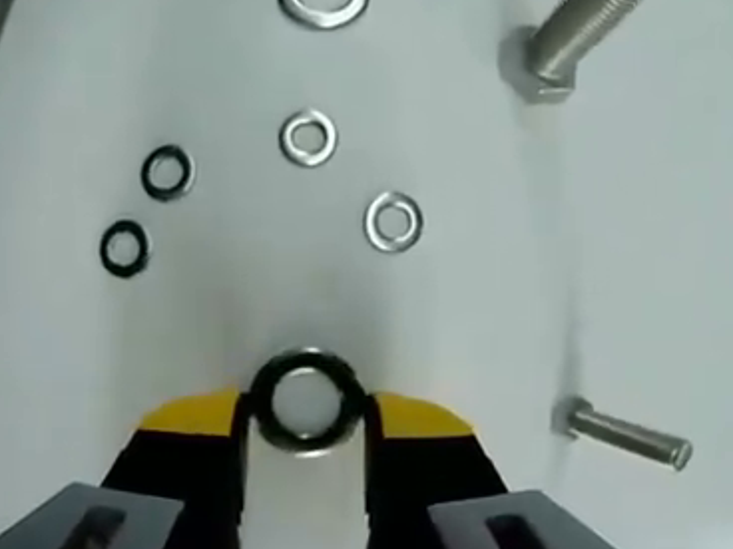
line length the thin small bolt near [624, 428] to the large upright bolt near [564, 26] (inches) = 5.0
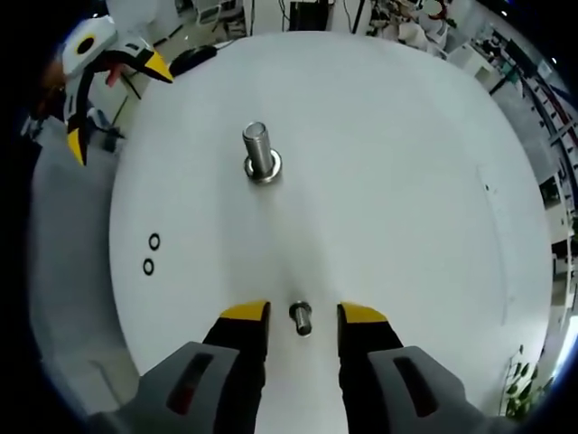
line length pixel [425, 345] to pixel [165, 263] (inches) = 11.9
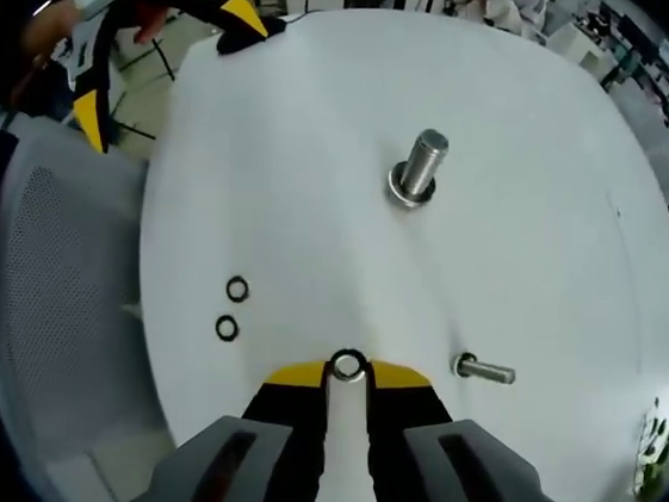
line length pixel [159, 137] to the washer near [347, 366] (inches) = 11.5
